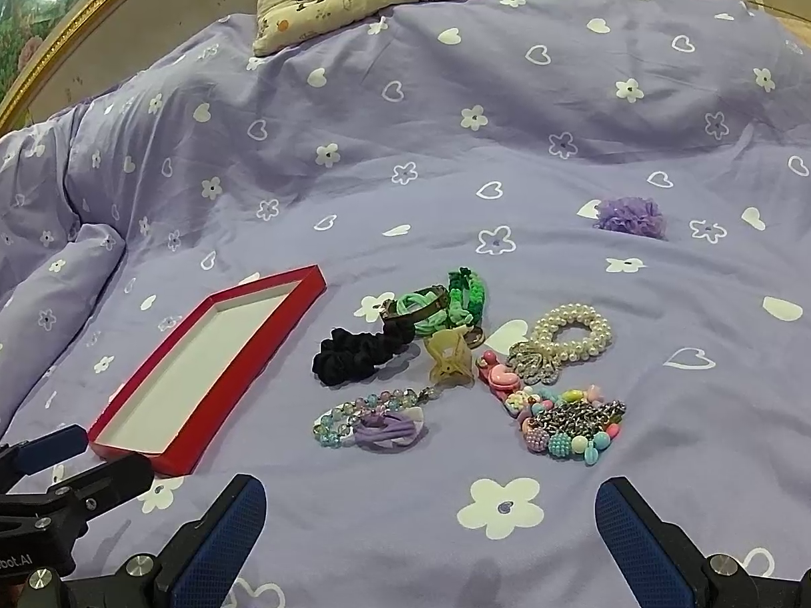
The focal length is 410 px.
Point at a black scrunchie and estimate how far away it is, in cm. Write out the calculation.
Location: (350, 357)
Endpoints: (312, 361), (410, 342)
Span in the image = √((410 - 312)² + (361 - 342)²) = 100 px
Real span ≈ 8.3 cm
Depth = focal length × real span / span in the image = 410 × 8.3 / 100 = 34.0 cm
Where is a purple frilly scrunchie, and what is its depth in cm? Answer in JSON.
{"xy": [631, 215], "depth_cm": 36.4}
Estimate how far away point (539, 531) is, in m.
0.177
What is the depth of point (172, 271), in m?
0.657
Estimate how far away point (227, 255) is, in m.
0.619
